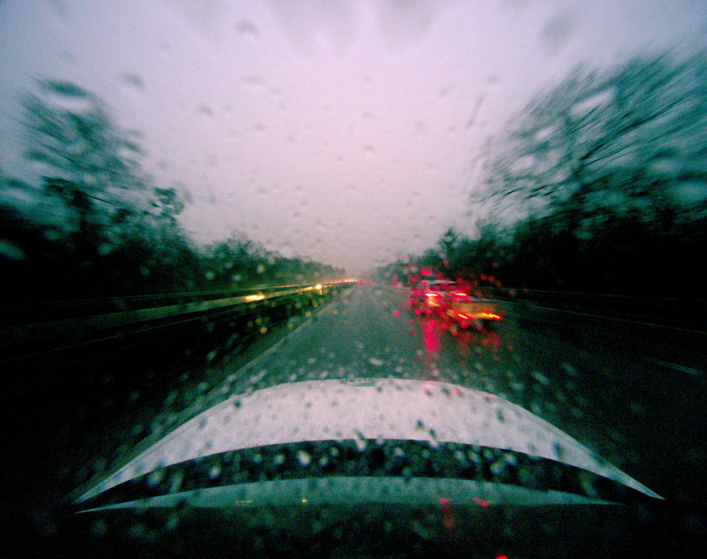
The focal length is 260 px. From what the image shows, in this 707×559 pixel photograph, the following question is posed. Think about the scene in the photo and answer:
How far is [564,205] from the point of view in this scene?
28.7 m

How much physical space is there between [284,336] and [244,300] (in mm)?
3052

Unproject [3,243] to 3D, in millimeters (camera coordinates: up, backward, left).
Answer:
(2898, -22502, 30158)

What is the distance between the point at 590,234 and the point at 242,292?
3348cm

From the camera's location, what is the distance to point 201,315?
6770mm

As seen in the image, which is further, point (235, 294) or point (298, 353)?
point (235, 294)

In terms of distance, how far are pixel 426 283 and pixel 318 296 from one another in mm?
9602

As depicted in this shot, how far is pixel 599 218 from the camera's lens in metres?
23.0

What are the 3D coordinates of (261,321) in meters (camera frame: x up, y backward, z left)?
(-1.44, -8.91, 3.27)

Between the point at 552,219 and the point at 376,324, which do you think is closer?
the point at 376,324

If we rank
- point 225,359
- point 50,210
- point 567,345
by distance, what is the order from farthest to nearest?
1. point 50,210
2. point 567,345
3. point 225,359

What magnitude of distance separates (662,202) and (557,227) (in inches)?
379

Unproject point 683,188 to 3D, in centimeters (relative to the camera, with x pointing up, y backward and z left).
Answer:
(629, -1887, -2323)

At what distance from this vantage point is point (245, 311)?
8203 mm

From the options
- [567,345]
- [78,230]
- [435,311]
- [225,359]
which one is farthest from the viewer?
[78,230]

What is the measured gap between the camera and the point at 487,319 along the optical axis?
7.08 m

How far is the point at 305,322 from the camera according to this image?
9.67 meters

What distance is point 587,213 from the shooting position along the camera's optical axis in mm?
23910

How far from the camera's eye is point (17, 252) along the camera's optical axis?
900 inches

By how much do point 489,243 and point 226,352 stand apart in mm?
7032

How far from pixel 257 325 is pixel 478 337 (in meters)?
6.40

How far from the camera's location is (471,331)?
710 centimetres

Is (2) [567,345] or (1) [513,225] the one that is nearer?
(2) [567,345]
